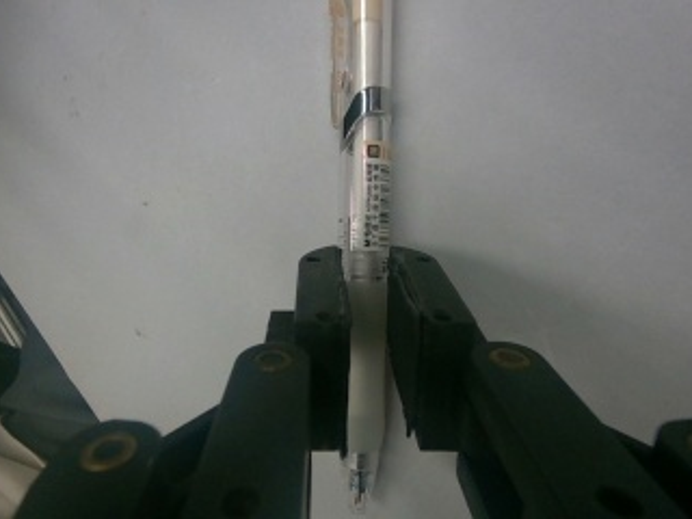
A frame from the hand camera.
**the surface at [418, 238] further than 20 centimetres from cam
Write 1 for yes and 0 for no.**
0

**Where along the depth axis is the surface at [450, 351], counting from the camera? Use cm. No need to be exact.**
About 7 centimetres.

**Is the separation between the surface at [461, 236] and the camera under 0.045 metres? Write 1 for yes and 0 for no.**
0

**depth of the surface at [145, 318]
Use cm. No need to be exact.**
It's roughly 15 centimetres from the lens.

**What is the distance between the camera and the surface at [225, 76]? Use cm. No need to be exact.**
About 14 centimetres.

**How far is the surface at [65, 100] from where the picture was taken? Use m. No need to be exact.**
I'd estimate 0.17 metres.

